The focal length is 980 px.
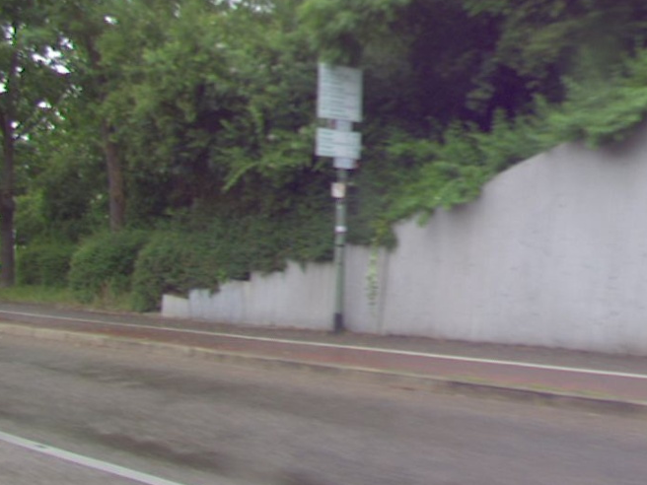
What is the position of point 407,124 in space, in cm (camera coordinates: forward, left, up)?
(1694, -146, 196)

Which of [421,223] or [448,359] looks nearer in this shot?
[448,359]

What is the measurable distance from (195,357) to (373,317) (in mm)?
2736

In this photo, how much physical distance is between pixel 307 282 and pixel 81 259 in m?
14.7

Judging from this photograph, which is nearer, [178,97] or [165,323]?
[178,97]

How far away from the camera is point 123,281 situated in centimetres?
2400

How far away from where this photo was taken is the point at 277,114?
54.1 ft

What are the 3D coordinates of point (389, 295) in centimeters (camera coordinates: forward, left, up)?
(1483, -100, -76)

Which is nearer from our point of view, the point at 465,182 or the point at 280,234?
the point at 465,182

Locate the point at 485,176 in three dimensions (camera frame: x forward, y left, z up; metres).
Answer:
(13.76, -2.30, 0.90)

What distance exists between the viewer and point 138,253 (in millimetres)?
24120

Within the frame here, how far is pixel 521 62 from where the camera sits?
13745mm

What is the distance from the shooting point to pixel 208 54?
17025 mm

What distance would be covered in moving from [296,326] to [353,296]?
1513 mm

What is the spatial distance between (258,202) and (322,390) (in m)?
7.01

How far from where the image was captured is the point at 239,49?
56.1 feet

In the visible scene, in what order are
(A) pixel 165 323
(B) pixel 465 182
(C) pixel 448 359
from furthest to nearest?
(A) pixel 165 323 > (B) pixel 465 182 > (C) pixel 448 359

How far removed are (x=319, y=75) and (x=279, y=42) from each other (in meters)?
1.12

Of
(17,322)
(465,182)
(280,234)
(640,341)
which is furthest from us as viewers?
(17,322)

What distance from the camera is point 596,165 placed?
11.9 m

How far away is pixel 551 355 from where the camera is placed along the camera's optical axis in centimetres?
1213

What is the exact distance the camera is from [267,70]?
16.7 metres

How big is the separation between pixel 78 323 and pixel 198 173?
4.38m
